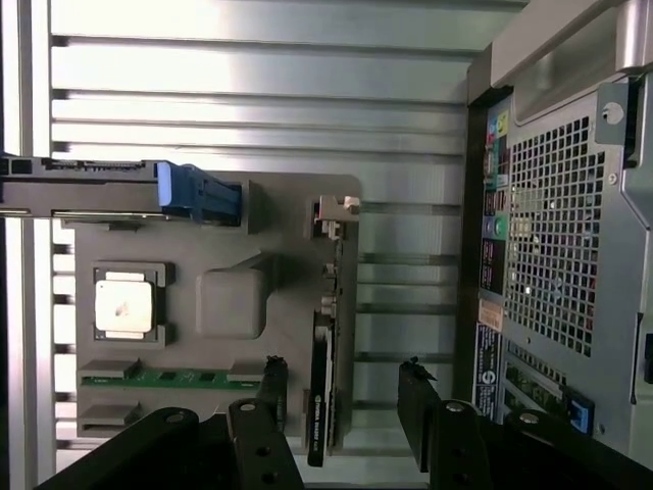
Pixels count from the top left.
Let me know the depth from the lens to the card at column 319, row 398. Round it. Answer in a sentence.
The distance from the camera to the card at column 319, row 398 comes out to 9 inches.

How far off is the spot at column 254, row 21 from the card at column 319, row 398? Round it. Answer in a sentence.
Taking depth into account, the card at column 319, row 398 and the spot at column 254, row 21 are 11 inches apart.

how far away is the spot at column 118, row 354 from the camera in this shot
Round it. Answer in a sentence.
The spot at column 118, row 354 has a depth from the camera of 12 inches.

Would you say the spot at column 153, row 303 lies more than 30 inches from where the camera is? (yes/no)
No

